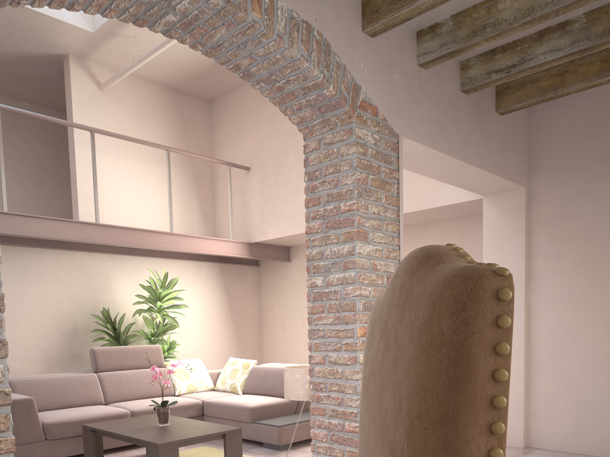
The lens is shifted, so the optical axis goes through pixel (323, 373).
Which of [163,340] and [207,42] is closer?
[207,42]

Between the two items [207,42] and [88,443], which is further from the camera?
[88,443]

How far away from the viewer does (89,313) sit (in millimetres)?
6321

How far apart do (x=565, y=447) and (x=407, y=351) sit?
14.2ft

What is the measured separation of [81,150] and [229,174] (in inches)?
67.5

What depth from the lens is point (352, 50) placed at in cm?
289

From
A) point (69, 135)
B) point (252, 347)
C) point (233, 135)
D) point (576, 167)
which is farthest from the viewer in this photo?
point (252, 347)

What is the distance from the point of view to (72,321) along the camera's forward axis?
6.18 m

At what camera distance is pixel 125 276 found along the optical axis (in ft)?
21.7

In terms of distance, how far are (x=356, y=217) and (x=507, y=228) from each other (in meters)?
2.25

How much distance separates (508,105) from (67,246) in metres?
4.77

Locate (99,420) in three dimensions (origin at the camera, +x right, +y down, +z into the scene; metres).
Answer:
(-1.98, 0.42, 4.77)

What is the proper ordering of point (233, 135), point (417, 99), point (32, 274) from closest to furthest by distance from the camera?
point (417, 99) → point (32, 274) → point (233, 135)

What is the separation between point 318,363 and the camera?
3.26 metres

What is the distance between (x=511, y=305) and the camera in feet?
2.19

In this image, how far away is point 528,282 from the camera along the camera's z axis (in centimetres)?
468

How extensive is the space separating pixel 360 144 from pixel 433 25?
38.3 inches

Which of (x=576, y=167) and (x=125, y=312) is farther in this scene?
(x=125, y=312)

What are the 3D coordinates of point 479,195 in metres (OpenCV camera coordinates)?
(1.42, -1.62, 4.93)

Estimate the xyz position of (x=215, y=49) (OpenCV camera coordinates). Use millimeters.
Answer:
(-522, -1574, 2624)

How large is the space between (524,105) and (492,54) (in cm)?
60

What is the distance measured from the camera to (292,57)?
2.62m

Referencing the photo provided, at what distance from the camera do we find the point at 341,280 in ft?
10.1
